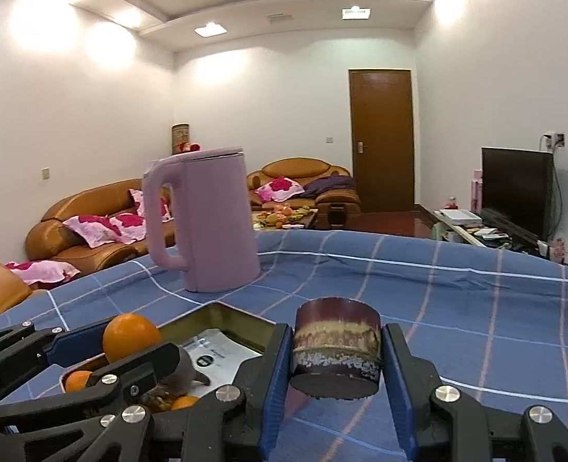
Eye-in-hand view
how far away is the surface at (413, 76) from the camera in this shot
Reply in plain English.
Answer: The camera is separated from the surface at (413, 76) by 3.90 m.
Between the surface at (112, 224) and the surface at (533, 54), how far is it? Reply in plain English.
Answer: Between the surface at (533, 54) and the surface at (112, 224), the distance is 3.20 m.
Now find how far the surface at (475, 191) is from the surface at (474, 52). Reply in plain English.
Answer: In the real scene, the surface at (474, 52) and the surface at (475, 191) are separated by 1.22 m, point to point.
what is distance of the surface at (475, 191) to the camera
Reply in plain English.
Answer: Along the camera's viewing axis, the surface at (475, 191) is 2.05 m out.
